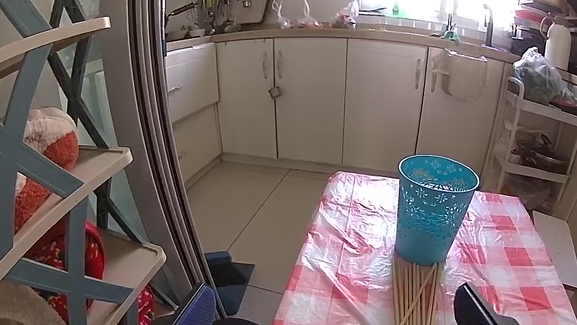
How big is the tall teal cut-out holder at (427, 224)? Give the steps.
Actual size ≈ 18.8 cm
Edge pixels: (435, 263), (439, 156)
Apparent size = √((439 - 435)² + (263 - 156)²) = 107 px
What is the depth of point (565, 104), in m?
0.881
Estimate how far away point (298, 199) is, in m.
1.435
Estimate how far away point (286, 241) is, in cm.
118.8
